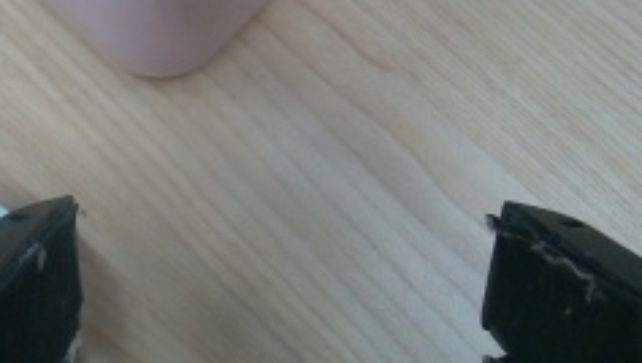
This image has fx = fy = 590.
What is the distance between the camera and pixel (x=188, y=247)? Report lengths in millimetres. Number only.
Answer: 159
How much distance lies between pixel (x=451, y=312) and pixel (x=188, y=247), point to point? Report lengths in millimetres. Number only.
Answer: 77
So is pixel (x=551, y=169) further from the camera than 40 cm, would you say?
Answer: No.
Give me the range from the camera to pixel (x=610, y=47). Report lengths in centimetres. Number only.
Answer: 21.3
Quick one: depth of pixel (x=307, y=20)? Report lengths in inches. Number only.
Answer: 7.4
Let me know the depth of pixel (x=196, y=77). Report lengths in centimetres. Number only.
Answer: 17.3
